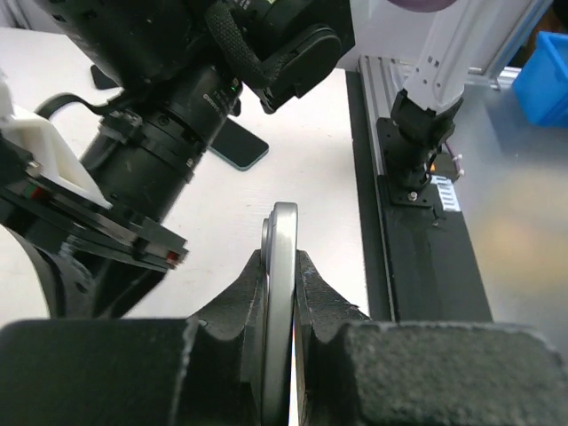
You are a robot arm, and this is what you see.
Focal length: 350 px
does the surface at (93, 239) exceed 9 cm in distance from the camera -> Yes
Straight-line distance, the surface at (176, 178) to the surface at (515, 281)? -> Close to 50.2 cm.
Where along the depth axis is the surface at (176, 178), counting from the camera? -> The surface at (176, 178) sits about 19.9 cm away.
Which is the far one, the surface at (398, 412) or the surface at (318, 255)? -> The surface at (318, 255) is the more distant one.
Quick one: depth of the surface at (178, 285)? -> 43.6 cm, roughly.
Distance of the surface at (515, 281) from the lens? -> Looks like 49.2 cm.
